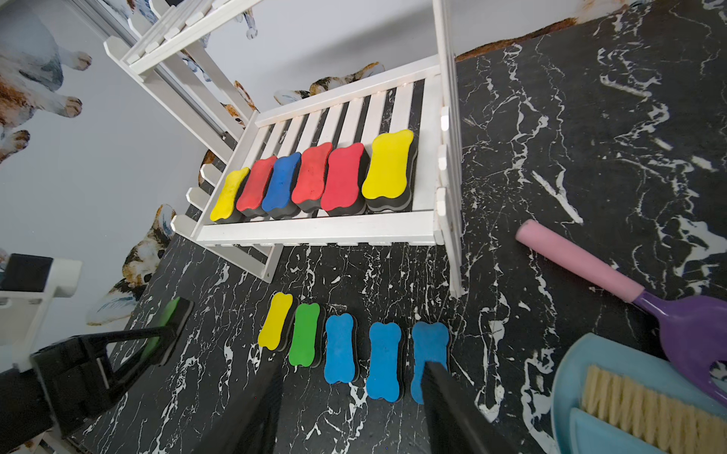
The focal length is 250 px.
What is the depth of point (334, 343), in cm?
30.7
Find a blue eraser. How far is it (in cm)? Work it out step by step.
Location: (384, 335)
Edges: (370, 361), (399, 363)
Size in pixels = sqrt((399 - 370)^2 + (363 - 361)^2) = 29 px
Actual size ≈ 3.1 cm
Distance from the camera = focal length * actual size / size in pixels = 250 * 3.1 / 29 = 26.7 cm
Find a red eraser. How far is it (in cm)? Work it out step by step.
Location: (311, 177)
Edges: (304, 210), (318, 145)
Size in pixels = sqrt((318 - 304)^2 + (210 - 145)^2) = 66 px
Actual size ≈ 7.1 cm
Distance from the camera = focal length * actual size / size in pixels = 250 * 7.1 / 66 = 26.9 cm
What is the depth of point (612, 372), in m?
0.21
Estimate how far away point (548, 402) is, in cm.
22.0
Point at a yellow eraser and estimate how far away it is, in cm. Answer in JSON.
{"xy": [269, 339], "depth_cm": 34.8}
